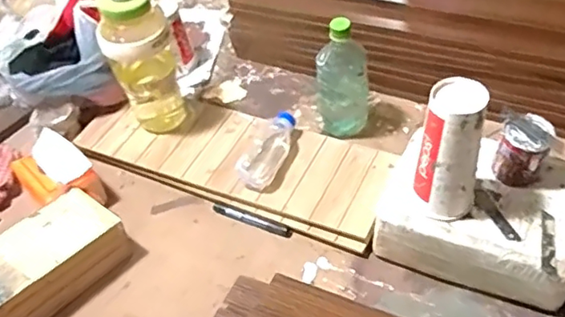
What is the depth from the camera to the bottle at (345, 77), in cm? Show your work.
Opposite edges: (342, 16), (342, 139)
Actual size parallel to the image plane ~ 20.2 cm
Size in pixels = 139 - 16 = 123 px
Focal length ~ 560 px
Distance from the camera = focal length * actual size / size in pixels = 560 * 20.2 / 123 = 92.0 cm
